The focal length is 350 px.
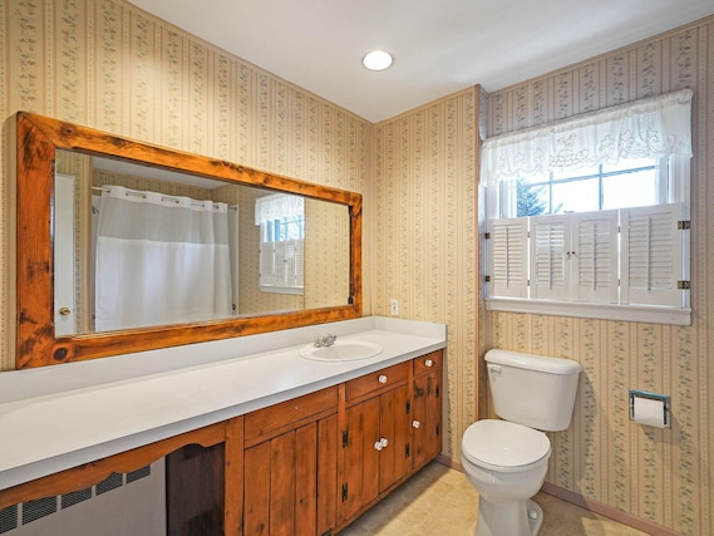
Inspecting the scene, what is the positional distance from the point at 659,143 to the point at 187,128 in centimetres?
221

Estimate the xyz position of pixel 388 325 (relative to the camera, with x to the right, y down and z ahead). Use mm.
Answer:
(227, 418, 2527)

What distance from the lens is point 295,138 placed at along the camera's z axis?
6.87ft

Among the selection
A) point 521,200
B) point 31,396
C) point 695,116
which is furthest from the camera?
point 521,200

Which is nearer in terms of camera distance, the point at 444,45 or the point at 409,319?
the point at 444,45

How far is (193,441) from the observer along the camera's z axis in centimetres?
112

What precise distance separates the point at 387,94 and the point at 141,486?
2.47 meters

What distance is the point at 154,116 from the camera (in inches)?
60.5

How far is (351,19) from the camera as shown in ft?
5.13

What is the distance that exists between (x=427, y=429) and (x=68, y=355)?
6.04ft

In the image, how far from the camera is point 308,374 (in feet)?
4.97

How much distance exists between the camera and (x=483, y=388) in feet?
7.17

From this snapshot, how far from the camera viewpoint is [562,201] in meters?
1.98

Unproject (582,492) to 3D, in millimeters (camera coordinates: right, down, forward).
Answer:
(1219, 1212, 1881)

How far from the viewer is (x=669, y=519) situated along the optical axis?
1.65 metres

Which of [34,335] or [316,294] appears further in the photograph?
[316,294]

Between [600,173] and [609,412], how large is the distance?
1.25 meters

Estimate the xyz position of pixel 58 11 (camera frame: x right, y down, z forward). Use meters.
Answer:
(-1.11, -0.95, 1.30)

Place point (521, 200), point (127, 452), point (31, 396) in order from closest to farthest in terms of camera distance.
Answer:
point (127, 452)
point (31, 396)
point (521, 200)

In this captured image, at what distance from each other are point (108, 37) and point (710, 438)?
308 cm

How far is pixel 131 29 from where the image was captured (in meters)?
1.46

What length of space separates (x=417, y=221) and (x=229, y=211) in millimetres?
1230

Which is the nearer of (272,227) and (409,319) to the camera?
(272,227)
